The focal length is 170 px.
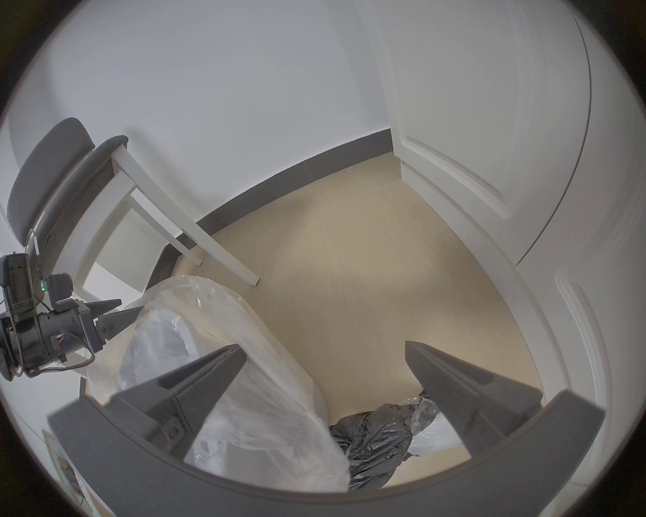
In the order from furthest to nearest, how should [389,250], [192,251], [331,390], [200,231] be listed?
[192,251] > [389,250] > [200,231] > [331,390]

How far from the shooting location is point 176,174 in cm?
48.6

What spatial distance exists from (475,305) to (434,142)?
296 millimetres

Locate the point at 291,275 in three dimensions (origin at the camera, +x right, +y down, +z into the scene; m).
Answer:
(-0.077, 0.039, 0.420)

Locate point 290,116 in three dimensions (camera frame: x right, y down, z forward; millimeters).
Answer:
(-105, -456, 456)

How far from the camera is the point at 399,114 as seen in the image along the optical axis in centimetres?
29.1

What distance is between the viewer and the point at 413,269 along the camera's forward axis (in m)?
0.320

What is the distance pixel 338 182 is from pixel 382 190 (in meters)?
0.174

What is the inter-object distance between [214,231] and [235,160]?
1.136 feet

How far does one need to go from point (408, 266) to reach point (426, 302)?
79 mm

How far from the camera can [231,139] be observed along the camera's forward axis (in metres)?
0.464

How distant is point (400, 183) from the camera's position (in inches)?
18.58

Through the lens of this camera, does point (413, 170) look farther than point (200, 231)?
Yes

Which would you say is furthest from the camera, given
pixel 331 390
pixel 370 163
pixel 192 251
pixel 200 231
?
pixel 192 251

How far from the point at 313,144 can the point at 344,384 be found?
0.680 metres

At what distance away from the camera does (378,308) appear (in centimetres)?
30.3

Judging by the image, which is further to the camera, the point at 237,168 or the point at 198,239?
the point at 237,168

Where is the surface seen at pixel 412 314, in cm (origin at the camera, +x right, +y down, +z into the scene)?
(15.5, 9.6, 27.4)

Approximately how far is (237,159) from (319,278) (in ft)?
1.666

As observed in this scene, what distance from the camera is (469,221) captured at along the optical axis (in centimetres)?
25.5

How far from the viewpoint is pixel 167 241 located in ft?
2.235

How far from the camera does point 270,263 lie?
1.550 feet

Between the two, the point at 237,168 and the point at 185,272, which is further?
the point at 185,272
